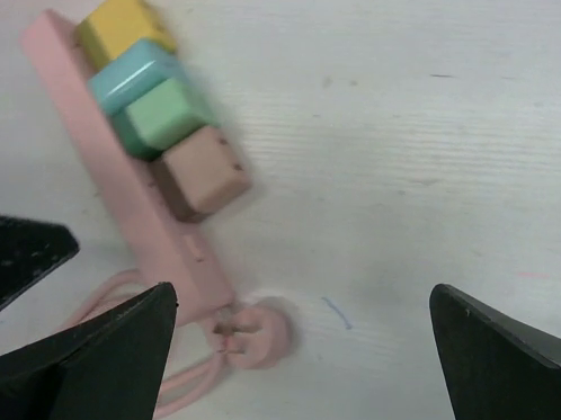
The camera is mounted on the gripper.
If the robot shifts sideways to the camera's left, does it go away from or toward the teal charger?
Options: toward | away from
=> toward
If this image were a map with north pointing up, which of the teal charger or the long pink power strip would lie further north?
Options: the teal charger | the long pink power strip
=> the teal charger
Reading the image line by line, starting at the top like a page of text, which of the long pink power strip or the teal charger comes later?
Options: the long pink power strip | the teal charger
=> the long pink power strip
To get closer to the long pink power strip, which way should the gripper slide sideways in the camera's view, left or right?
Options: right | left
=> left
